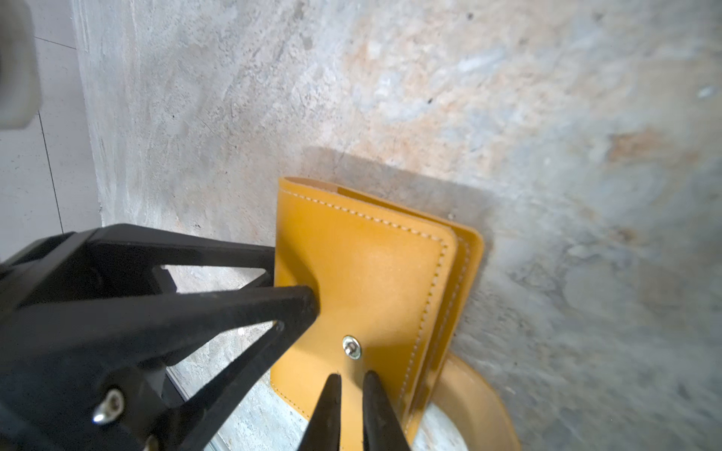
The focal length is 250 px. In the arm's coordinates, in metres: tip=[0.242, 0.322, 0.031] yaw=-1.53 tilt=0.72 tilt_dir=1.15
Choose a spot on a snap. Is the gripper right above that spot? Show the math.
Snap: pixel (351, 347)
Where the gripper would land: (355, 379)
Offset right in the image ≈ -0.002 m
Offset up in the image ≈ 0.012 m
Image right, in the arm's axes = (cos(yaw), sin(yaw)) = (cos(-1.53), sin(-1.53)) = (0.041, -0.999)
Image up, in the arm's axes = (-sin(yaw), cos(yaw)) = (0.999, 0.041)
Move = offset right * image right + offset up * image up = -0.002 * (0.041, -0.999) + 0.012 * (0.999, 0.041) = (0.012, 0.002) m
Goal = tip + move = (0.242, 0.322) + (0.012, 0.002) = (0.254, 0.324) m
Length of the move = sqrt(0.012^2 + 0.002^2) = 0.012 m
Lined up (within 0.02 m)? 0.012 < 0.02, so yes
